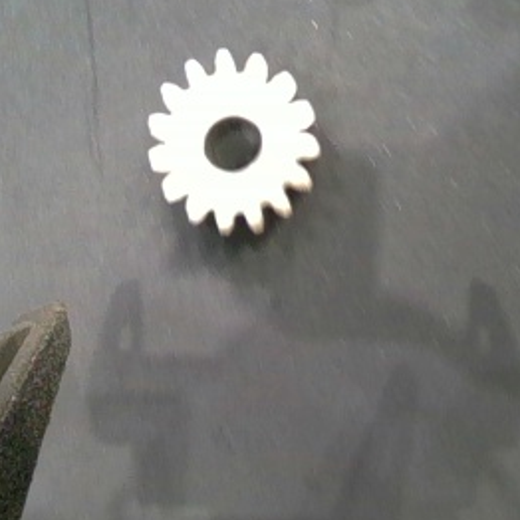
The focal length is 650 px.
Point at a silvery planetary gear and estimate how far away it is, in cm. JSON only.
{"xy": [235, 102], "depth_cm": 15.6}
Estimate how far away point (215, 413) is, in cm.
20.2
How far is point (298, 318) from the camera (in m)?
0.19
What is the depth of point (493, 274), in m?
0.19
